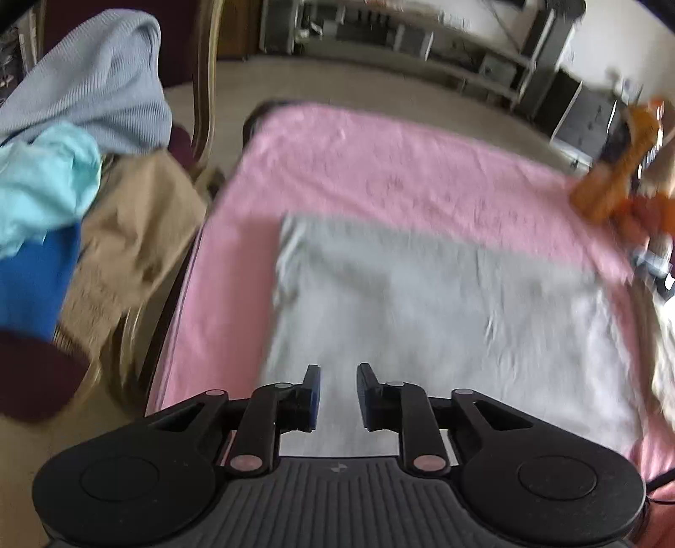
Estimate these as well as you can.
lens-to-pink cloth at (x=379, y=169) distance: 0.382 m
